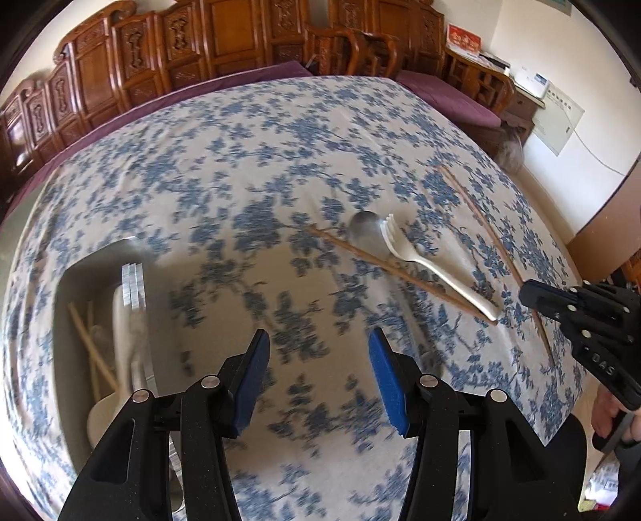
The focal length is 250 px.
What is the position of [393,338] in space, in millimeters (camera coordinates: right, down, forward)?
(60, 53, 189)

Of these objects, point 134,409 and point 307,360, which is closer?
point 134,409

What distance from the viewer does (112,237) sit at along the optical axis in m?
0.22

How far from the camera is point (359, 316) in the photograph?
0.644 feet

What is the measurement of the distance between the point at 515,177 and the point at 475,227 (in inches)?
62.69

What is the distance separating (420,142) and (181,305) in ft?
1.29

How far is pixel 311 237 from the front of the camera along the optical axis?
0.755 ft

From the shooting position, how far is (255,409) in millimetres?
157

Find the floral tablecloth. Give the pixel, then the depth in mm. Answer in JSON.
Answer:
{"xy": [240, 168], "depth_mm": 274}

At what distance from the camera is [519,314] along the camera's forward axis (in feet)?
0.66

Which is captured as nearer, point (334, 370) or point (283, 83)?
point (334, 370)

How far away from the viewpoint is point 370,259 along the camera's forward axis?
0.22 m

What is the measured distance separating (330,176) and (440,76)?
1419mm

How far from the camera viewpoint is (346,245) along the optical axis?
0.743 feet

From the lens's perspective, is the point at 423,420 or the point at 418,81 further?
the point at 418,81

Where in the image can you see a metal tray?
(80, 280)

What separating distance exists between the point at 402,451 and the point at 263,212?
251mm

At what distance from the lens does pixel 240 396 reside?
7.4cm

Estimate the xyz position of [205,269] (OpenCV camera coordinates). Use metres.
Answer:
(-0.105, -0.003, 0.208)
